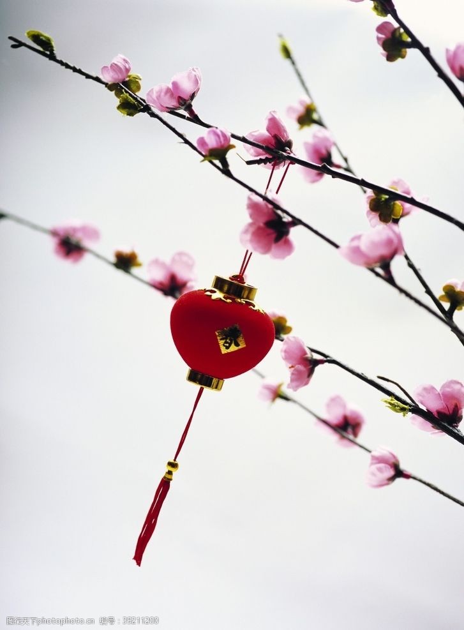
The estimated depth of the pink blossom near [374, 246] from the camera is 29.7 centimeters.
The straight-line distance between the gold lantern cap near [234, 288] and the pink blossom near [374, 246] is 9.9 centimeters.
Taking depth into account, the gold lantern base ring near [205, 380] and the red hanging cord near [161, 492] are 7.1 centimeters apart.
